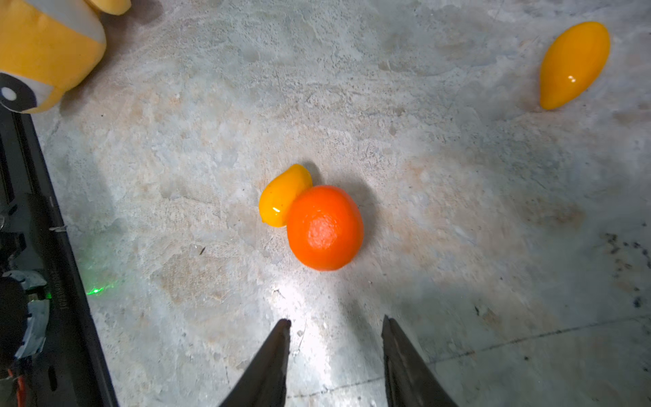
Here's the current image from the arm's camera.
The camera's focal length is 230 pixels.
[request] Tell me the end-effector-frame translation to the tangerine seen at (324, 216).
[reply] 0.2 in to the left / 1.2 in up / 1.4 in forward
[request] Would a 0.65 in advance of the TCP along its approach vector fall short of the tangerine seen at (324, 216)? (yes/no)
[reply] Yes
